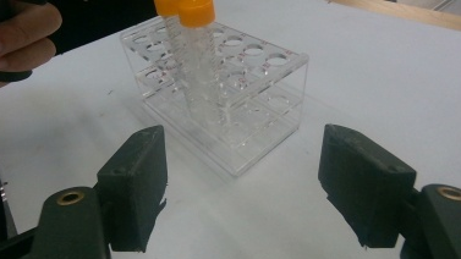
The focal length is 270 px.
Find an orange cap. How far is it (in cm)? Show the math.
Pixel: (202, 15)
Endpoints: (179, 14), (214, 14)
Size in pixels = 214 - 179 = 35 px
Real size ~ 2.0 cm
Depth = focal length * real size / size in pixels = 270 * 2.0 / 35 = 15.4 cm
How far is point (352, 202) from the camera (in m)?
0.08
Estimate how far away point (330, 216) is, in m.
0.18
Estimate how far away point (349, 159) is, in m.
0.09
